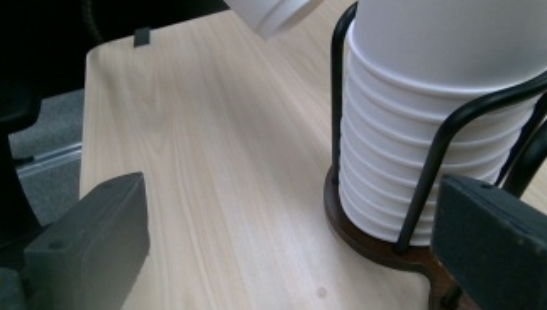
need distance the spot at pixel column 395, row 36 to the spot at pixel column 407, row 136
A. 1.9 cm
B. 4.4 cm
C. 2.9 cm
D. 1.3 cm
B.

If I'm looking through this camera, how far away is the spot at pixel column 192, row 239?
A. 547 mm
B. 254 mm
B.

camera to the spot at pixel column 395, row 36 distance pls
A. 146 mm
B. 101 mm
A.

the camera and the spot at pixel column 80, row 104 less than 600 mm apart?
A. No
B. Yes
A.

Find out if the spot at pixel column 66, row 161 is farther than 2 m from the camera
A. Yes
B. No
B.

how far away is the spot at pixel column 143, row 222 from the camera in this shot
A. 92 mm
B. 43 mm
A.

